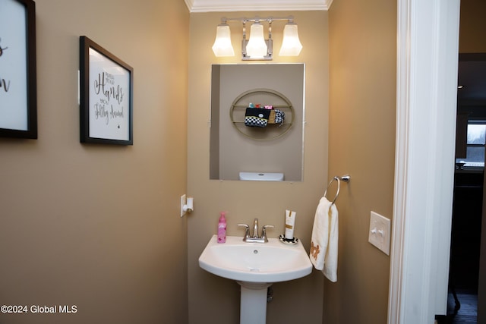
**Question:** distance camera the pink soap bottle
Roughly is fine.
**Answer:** ~1.5 m

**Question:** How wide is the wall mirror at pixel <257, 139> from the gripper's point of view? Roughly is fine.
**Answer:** ~0.5 m

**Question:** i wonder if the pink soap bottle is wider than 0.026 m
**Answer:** yes

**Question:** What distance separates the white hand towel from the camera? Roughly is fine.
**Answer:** ~1.2 m

